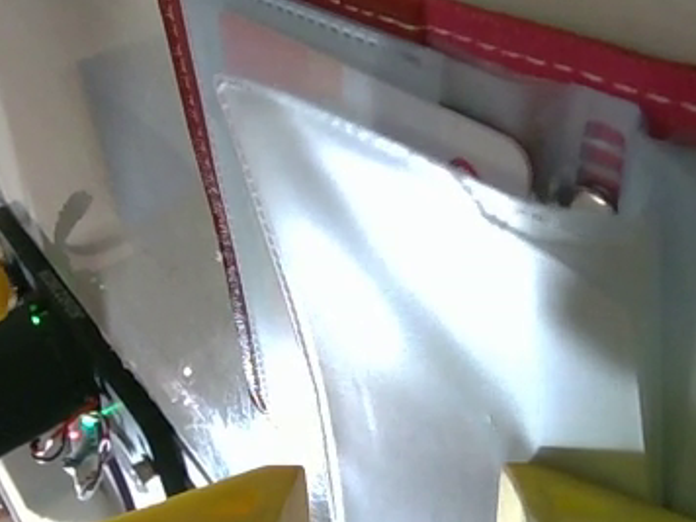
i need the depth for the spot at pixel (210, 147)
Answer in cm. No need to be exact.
12 cm
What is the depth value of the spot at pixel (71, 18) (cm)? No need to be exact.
18 cm
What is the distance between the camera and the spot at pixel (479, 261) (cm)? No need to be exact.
8 cm
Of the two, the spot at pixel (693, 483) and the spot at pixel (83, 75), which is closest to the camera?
the spot at pixel (693, 483)
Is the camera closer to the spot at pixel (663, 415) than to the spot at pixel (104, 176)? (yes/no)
yes
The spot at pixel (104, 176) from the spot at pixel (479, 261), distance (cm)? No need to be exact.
17 cm
